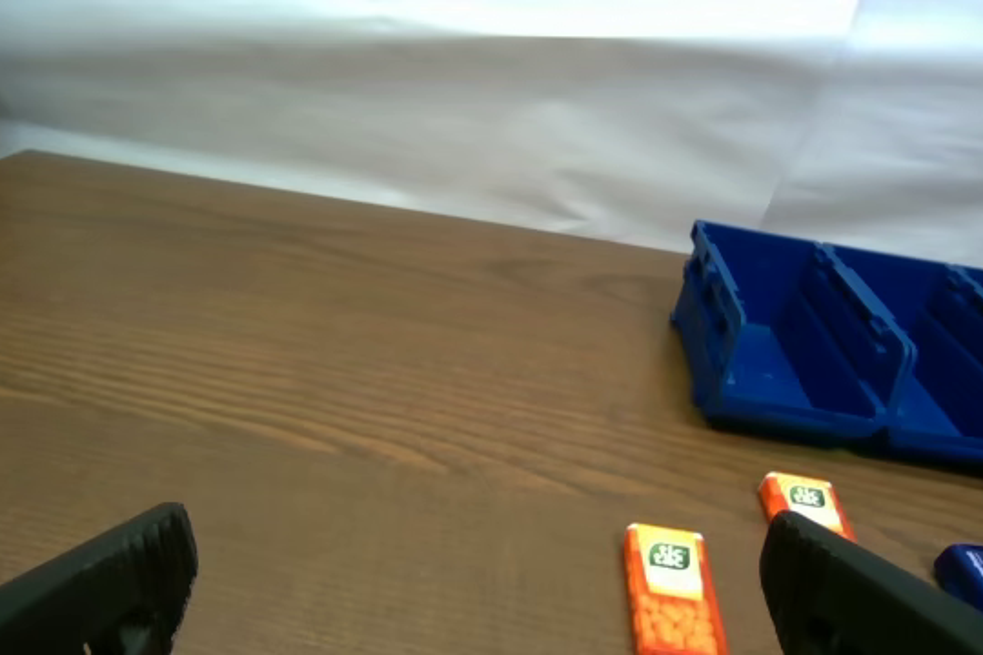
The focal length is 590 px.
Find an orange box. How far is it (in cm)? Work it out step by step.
Pixel: (667, 563)
Opposite edges: (631, 595), (712, 585)
Size in the image = √((712 − 631)² + (595 − 585)²) = 82 px
Real size ≈ 3.9 cm
Distance = focal length × real size / size in the image = 590 × 3.9 / 82 = 28.1 cm
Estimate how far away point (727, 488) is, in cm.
33.9
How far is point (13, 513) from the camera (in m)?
0.273
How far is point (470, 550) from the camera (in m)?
0.286
